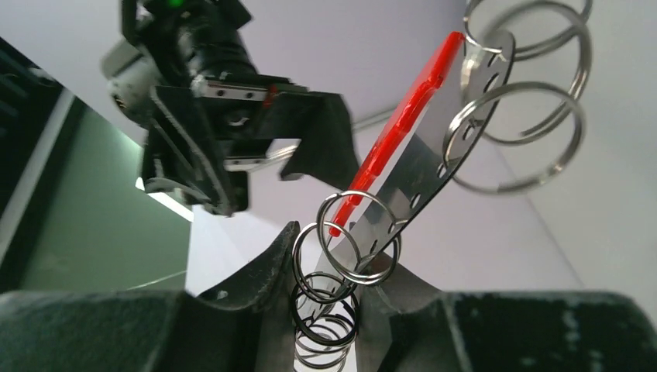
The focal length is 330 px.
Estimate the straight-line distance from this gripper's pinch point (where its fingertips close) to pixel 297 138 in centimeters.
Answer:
14.3

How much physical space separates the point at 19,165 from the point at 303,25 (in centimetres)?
327.1

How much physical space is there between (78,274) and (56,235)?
505 millimetres

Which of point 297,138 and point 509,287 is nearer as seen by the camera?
point 297,138

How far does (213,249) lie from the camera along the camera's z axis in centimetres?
98.5

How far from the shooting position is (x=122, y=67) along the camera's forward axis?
0.281 meters

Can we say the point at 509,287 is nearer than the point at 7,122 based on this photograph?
Yes

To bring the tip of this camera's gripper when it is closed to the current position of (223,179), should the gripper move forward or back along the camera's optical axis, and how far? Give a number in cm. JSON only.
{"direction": "forward", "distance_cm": 2.2}

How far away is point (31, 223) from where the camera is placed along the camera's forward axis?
8.922ft

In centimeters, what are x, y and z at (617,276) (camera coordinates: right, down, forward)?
(44.0, 13.6, 50.5)

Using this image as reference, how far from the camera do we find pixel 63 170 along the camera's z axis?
9.641 ft

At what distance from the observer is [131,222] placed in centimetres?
238.4

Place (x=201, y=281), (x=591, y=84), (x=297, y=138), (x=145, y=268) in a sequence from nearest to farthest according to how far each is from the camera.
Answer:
1. (x=297, y=138)
2. (x=591, y=84)
3. (x=201, y=281)
4. (x=145, y=268)

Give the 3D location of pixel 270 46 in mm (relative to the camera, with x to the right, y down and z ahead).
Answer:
(-143, -337, 797)

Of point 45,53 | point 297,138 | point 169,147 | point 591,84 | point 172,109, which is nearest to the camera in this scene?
point 172,109

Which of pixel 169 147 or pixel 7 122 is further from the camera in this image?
pixel 7 122

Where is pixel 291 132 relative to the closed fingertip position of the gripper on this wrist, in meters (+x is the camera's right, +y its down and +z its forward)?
(-0.029, -0.062, 0.118)

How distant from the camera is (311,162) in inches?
10.42

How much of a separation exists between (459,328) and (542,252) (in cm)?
80.7

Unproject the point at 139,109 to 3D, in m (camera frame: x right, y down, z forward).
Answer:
(-0.163, -0.066, 0.282)

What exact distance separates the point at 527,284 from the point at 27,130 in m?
3.814

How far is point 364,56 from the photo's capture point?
85.8 cm

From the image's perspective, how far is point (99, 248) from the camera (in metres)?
2.358

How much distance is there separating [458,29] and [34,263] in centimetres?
318.4

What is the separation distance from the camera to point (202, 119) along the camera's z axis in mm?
183

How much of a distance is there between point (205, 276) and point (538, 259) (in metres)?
0.836

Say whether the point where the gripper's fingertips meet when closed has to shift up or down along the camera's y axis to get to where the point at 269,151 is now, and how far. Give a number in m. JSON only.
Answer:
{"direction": "up", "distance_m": 0.050}
